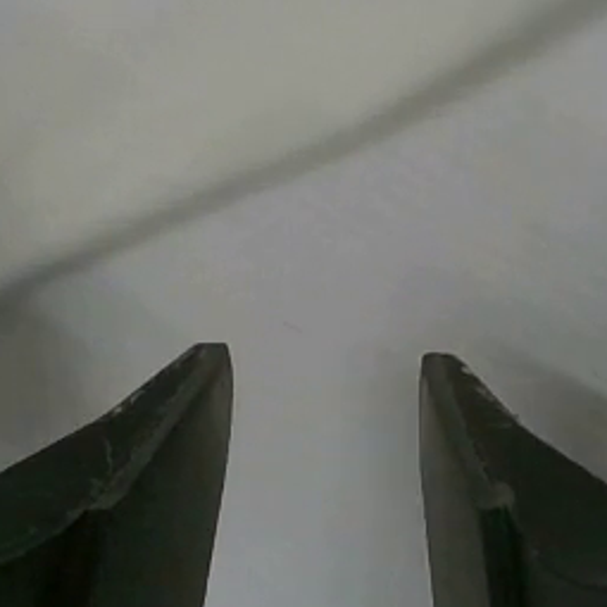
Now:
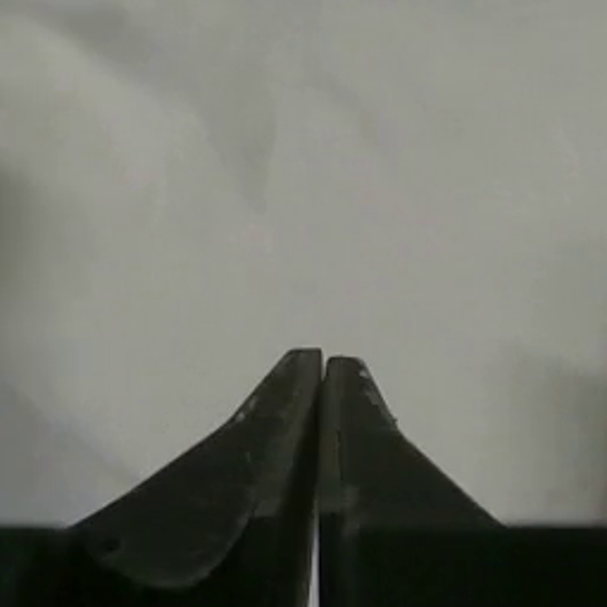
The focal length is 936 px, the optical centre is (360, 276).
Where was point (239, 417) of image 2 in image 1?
on the gripper
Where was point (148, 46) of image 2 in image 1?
out of view
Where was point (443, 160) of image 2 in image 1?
out of view
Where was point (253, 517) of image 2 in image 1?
on the gripper
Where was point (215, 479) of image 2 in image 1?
on the gripper
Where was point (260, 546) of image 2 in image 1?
on the gripper
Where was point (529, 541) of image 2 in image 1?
on the gripper
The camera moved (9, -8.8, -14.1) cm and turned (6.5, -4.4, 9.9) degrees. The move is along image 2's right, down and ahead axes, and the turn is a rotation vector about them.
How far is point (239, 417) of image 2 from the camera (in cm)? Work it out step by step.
In image 1: it moves with the camera, so can't triangulate
Depth: about 11.5 cm
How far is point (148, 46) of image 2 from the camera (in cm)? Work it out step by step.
In image 1: out of view, so can't triangulate
Depth: about 33.3 cm
